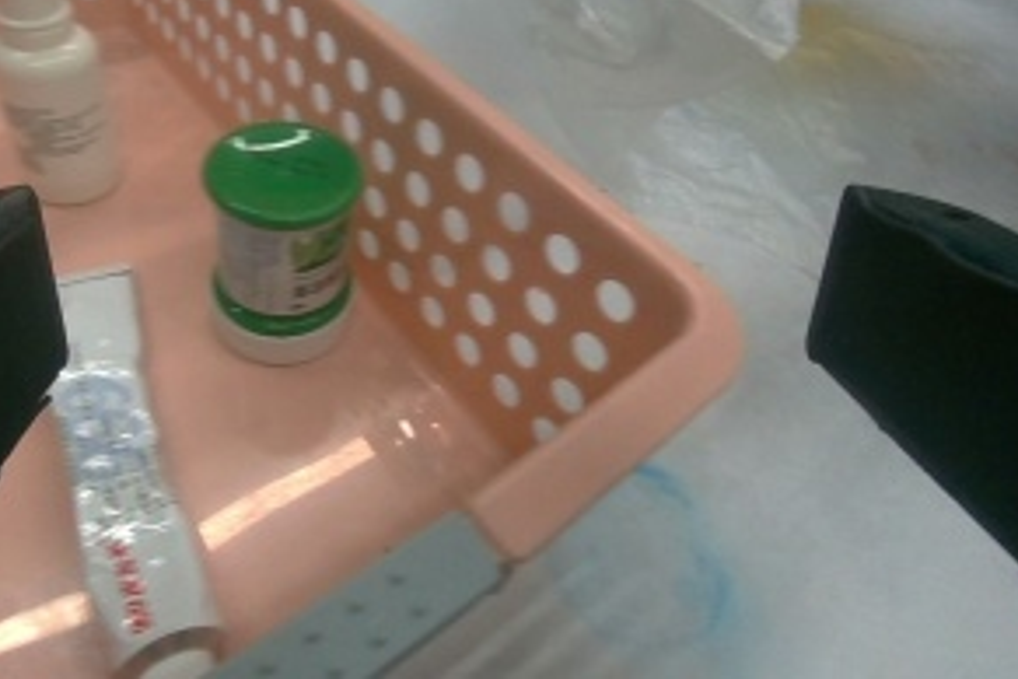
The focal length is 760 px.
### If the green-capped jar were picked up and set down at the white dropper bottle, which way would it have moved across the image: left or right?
left

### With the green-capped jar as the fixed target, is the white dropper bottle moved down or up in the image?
down

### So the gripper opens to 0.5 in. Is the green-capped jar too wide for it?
yes

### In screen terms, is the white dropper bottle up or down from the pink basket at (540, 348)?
up

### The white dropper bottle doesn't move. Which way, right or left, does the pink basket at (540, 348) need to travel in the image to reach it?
left

